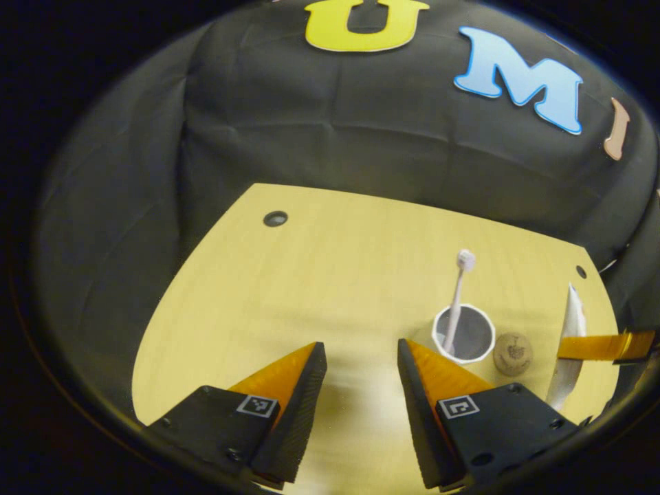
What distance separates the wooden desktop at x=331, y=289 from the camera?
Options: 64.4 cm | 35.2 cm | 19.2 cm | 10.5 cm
35.2 cm
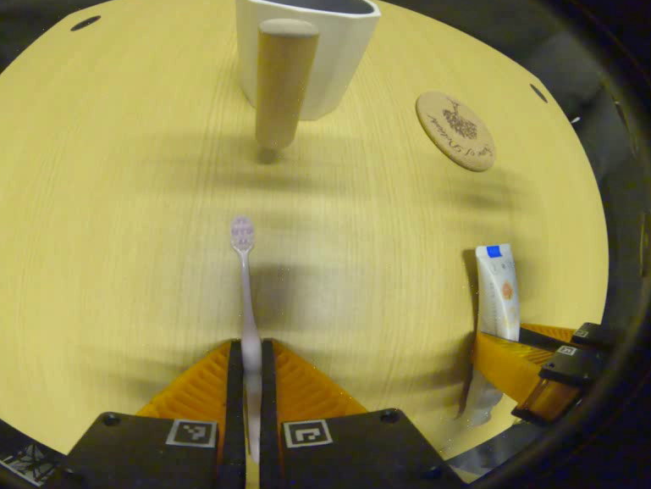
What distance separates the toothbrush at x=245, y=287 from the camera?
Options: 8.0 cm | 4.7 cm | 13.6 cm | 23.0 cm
13.6 cm
